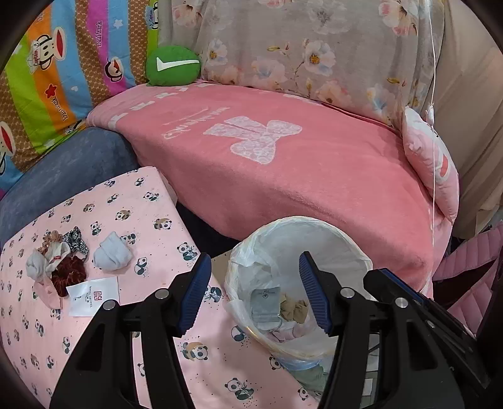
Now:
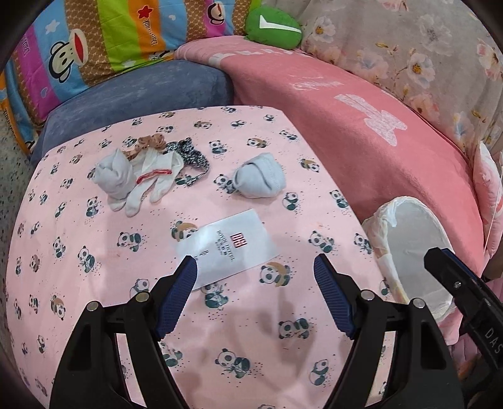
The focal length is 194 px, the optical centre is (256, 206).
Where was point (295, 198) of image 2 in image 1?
[145, 262]
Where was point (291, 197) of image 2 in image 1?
[141, 262]
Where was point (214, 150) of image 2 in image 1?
[93, 232]
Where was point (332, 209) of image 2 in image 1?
[177, 264]
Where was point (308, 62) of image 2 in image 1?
[200, 94]
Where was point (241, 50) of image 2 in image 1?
[137, 104]
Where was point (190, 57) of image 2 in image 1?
[97, 123]
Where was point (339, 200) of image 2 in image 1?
[185, 253]
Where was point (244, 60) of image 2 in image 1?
[132, 119]
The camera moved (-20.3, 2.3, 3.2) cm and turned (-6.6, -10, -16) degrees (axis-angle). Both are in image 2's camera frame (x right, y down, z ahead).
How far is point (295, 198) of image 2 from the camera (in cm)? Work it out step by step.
Match in image 1: (145, 262)
Lens distortion: too large to triangulate
Estimated depth ≈ 27.3 cm
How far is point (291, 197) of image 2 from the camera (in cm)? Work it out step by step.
Match in image 1: (141, 262)
Lens distortion: too large to triangulate
Estimated depth ≈ 27.2 cm
